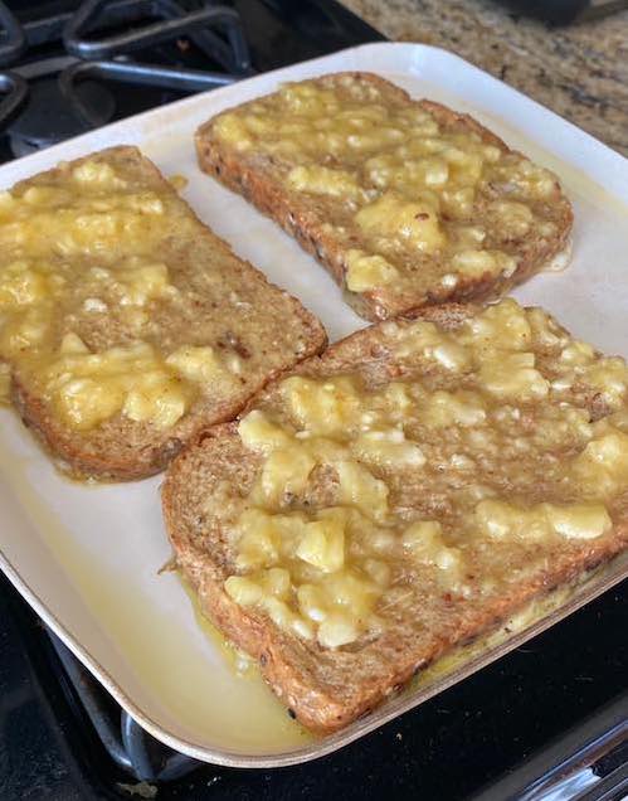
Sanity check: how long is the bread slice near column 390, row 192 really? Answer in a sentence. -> Measured along its longest side, the bread slice near column 390, row 192 is about 124 mm.
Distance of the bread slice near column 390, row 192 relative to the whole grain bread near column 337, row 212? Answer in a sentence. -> The direct distance between the whole grain bread near column 337, row 212 and the bread slice near column 390, row 192 works out to 18 mm.
